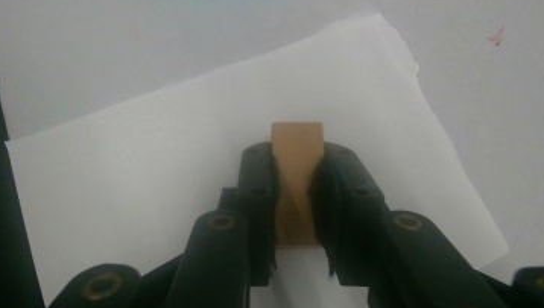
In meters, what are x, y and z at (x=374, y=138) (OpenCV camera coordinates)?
(0.038, -0.006, 0.124)

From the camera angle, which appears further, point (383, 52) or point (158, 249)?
point (383, 52)

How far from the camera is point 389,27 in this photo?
14.3 cm

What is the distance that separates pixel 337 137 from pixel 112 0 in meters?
0.11

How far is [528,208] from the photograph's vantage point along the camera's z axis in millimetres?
120

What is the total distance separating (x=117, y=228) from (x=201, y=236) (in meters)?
0.05

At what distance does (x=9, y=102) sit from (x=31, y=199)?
0.125 feet

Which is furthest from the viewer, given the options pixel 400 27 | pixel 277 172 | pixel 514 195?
pixel 400 27

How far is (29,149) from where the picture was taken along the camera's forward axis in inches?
4.39

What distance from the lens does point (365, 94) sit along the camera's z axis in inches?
5.13

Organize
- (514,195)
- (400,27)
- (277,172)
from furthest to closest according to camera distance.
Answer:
(400,27) > (514,195) > (277,172)

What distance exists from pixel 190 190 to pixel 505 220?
0.367 feet

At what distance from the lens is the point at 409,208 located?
11.6 centimetres

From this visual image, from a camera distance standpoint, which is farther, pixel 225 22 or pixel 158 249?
pixel 225 22

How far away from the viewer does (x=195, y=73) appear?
0.13 metres

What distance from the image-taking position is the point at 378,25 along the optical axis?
143 mm

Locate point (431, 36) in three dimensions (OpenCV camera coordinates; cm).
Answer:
(6.8, -5.1, 14.3)

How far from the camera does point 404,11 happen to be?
0.15 meters

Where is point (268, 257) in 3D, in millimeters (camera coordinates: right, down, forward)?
(-1, 24, 75)

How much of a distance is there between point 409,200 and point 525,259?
44mm

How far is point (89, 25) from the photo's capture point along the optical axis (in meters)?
0.13

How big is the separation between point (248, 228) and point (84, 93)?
9.0cm

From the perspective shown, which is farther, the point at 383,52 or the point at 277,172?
the point at 383,52
